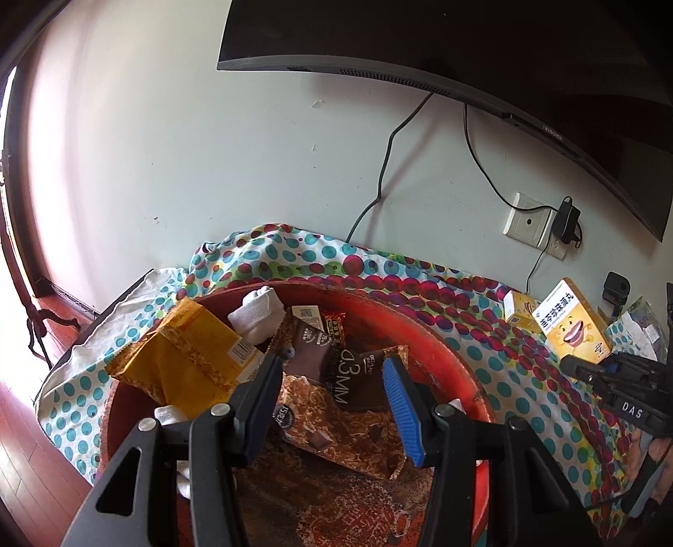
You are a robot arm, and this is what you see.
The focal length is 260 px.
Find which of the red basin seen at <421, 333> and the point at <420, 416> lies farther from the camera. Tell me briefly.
My answer is the red basin seen at <421, 333>.
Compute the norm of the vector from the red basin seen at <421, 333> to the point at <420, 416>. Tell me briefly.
About 8.2 inches.
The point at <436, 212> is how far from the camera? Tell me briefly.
I'd estimate 15.8 inches.
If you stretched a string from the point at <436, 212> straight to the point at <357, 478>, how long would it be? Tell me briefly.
Looks like 15.8 inches.
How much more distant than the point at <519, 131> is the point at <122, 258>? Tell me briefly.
The point at <122, 258> is 12.3 inches farther back.
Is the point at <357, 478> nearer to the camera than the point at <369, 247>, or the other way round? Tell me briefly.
I'd say the point at <357, 478>.
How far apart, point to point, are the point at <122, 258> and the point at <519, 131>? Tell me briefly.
~40.4 inches
